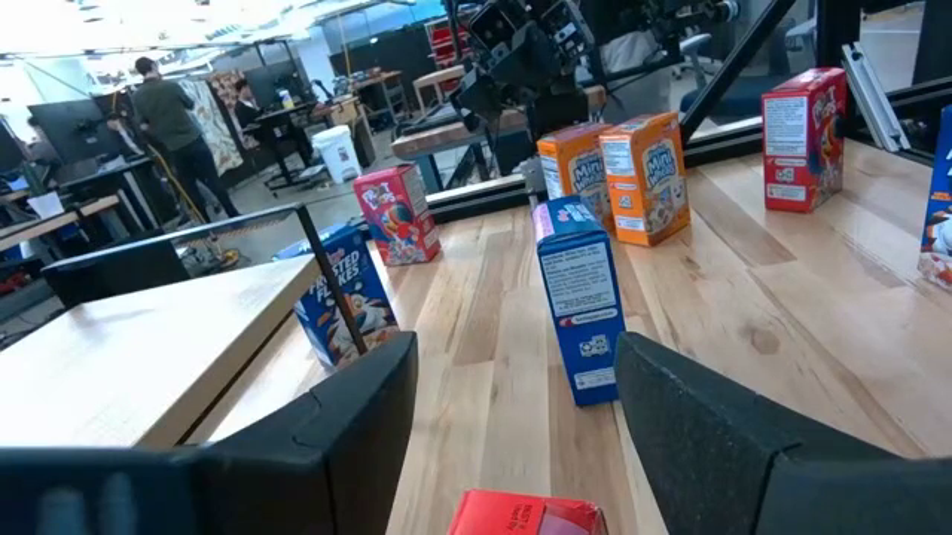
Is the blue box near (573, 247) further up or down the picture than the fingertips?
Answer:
Up.
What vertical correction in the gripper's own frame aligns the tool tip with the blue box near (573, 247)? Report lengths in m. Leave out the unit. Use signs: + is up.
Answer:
-0.025
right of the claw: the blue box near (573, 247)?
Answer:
Yes.
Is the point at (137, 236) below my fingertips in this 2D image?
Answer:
No.
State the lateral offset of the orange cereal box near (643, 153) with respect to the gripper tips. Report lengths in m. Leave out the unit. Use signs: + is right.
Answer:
0.149
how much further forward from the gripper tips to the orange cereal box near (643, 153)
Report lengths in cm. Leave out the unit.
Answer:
38.5
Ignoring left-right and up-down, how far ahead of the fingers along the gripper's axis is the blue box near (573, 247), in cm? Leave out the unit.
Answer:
16.7
